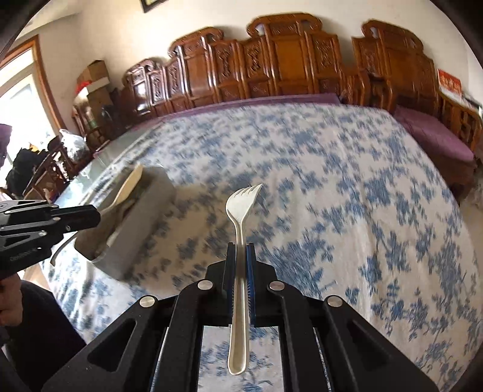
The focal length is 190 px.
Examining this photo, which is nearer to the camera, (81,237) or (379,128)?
(81,237)

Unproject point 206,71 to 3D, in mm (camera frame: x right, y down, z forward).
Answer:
(-257, -1008, 1146)

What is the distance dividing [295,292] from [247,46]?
4.716 feet

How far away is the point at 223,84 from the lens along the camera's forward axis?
1168mm

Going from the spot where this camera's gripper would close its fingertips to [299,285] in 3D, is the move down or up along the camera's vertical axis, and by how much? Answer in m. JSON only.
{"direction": "down", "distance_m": 0.048}

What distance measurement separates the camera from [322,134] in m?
0.38

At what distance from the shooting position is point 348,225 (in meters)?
0.21

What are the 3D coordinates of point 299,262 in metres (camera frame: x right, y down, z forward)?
(0.066, 0.066, 0.192)

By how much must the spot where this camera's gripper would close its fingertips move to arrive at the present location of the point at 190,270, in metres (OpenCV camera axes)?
(-0.063, 0.047, 0.084)

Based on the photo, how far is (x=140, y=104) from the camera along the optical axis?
1.49m

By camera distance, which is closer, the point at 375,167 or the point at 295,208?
the point at 295,208

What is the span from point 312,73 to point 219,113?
2.618 ft

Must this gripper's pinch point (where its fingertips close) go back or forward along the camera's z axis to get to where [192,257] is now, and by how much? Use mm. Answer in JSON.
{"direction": "forward", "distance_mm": 97}

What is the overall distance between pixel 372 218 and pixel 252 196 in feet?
0.59

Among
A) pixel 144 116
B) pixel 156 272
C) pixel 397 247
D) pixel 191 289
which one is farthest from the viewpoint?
pixel 144 116

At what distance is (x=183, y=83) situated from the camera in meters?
1.25

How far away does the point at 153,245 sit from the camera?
254mm

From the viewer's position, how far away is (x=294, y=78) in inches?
39.03

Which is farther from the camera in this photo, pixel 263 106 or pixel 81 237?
pixel 263 106

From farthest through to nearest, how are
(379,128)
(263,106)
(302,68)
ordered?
(302,68) > (263,106) > (379,128)

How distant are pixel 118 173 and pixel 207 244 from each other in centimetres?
42.9

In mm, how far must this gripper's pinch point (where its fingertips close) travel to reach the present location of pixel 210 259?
103

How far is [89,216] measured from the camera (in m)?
0.13

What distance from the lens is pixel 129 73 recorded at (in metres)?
1.30

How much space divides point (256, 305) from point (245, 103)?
1.22 m

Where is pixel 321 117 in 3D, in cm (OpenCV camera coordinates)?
(23.0, -24.5, 45.4)
